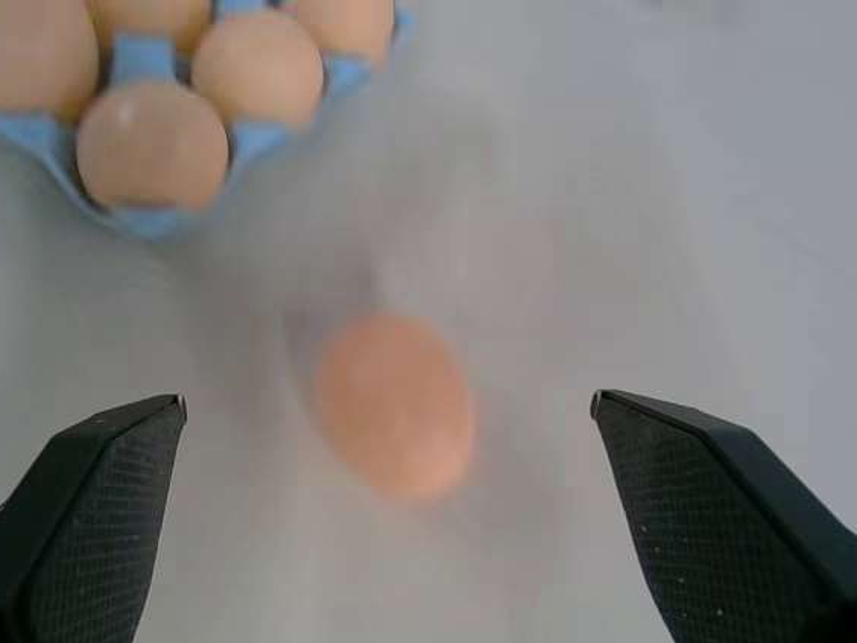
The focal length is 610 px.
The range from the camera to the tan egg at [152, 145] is 16.6cm.
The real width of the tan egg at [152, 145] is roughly 4.1cm.
